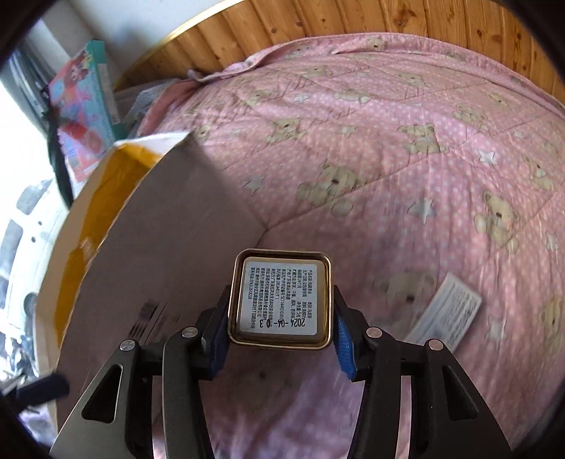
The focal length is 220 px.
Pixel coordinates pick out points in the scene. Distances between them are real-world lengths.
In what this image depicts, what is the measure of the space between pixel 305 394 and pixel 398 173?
210 millimetres

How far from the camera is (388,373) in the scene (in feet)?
0.174

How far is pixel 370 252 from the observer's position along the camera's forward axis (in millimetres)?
164

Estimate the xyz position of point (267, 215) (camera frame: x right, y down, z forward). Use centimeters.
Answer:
(-1.2, -1.8, 21.7)

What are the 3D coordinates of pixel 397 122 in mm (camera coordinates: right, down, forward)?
(144, -137, 214)

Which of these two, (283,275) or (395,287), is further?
(395,287)

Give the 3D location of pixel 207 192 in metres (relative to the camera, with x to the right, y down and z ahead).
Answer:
(-0.046, -0.027, 0.132)

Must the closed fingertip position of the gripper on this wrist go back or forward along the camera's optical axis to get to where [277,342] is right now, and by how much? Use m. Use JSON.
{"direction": "back", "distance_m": 0.039}

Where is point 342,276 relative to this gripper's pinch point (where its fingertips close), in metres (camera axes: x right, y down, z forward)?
(0.048, -0.003, 0.035)

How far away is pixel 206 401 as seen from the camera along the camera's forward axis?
0.479 ft

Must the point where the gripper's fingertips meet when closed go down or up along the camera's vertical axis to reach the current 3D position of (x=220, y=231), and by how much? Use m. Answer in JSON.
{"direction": "up", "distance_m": 0.039}

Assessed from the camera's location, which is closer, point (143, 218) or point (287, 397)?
point (143, 218)

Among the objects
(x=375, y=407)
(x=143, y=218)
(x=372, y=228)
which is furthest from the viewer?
(x=372, y=228)

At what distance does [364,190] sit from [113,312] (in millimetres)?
221

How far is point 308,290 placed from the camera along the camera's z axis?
100 millimetres

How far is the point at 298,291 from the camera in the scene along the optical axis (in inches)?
3.94

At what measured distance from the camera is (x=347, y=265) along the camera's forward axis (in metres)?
0.166

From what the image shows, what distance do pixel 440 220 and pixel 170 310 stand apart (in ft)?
0.740

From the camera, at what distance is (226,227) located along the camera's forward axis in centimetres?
15.6

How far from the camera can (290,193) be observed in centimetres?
22.0

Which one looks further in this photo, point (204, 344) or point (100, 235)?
point (100, 235)

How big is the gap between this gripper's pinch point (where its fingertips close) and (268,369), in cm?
7.3

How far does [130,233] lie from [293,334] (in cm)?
9.8

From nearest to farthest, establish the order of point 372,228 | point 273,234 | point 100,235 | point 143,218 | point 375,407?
1. point 375,407
2. point 143,218
3. point 372,228
4. point 273,234
5. point 100,235

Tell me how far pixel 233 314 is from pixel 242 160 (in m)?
0.227

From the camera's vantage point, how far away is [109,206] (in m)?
0.245
